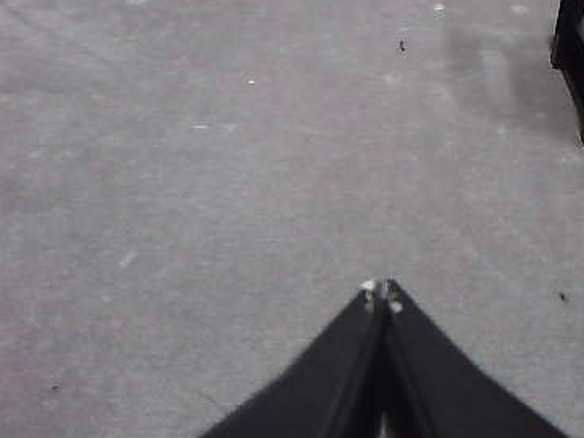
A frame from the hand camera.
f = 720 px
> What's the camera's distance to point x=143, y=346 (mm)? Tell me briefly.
From the lens, point x=143, y=346 is about 288 mm away.
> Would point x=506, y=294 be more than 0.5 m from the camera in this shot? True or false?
False
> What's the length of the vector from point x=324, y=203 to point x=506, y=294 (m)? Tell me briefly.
The straight-line distance between point x=324, y=203 and point x=506, y=294 is 0.100 m.
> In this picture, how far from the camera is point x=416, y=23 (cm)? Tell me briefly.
From the viewpoint of this photo, point x=416, y=23 is 53.1 cm away.
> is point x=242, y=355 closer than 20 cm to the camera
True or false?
False
